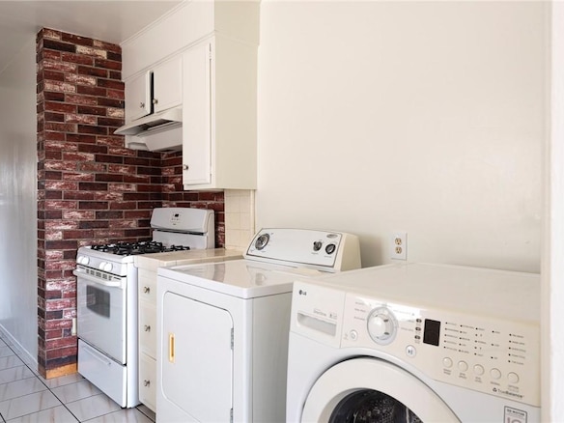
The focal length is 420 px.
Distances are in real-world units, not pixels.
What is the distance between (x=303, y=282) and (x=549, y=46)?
0.91 meters

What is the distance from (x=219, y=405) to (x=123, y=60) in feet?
8.88

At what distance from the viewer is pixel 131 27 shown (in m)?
2.93

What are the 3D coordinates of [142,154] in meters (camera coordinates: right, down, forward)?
(-1.13, -0.47, 3.40)

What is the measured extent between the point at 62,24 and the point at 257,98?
149 cm

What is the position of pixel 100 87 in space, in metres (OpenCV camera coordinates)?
(-1.37, -0.94, 3.16)

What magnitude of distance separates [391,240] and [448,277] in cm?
55

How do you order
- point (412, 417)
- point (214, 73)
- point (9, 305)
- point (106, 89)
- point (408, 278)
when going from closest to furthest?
1. point (412, 417)
2. point (408, 278)
3. point (214, 73)
4. point (106, 89)
5. point (9, 305)

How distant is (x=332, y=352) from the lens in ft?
3.76

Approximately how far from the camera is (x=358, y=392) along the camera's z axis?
1.13 meters

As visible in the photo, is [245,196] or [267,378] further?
[245,196]

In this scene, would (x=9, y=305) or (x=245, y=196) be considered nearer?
(x=245, y=196)

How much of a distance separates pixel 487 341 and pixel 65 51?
321cm

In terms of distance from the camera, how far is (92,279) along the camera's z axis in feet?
8.89

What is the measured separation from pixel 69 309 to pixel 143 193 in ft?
3.34

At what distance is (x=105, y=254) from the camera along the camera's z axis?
8.67ft

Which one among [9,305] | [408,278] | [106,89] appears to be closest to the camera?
[408,278]

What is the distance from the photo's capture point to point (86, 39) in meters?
3.08

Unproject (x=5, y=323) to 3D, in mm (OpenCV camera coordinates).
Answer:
(-2660, 1072, 4013)

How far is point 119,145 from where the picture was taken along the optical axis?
3.26 meters

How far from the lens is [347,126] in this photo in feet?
6.80

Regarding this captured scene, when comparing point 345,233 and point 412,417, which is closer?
point 412,417

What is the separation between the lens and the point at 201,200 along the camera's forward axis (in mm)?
3093
